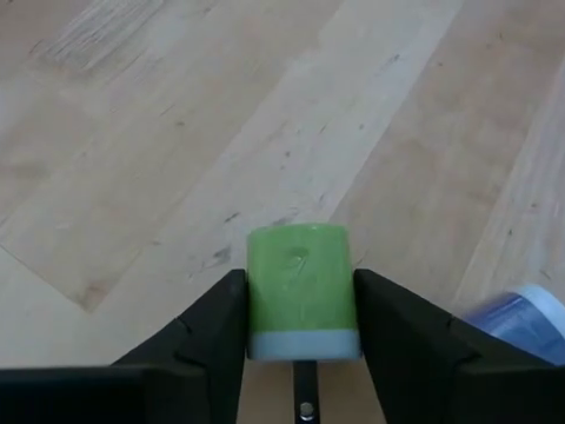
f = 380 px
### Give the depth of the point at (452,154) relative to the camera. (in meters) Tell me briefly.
The camera sees the point at (452,154) at a depth of 0.147 m.

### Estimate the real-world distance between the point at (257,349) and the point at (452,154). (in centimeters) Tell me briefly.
A string stretched from the point at (257,349) to the point at (452,154) would measure 10.7 cm.

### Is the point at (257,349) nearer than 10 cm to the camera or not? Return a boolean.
true

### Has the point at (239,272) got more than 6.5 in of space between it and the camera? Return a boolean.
false

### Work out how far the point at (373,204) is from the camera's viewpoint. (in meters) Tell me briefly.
The camera is separated from the point at (373,204) by 0.137 m.

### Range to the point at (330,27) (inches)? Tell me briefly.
The point at (330,27) lies at roughly 6.7 in from the camera.

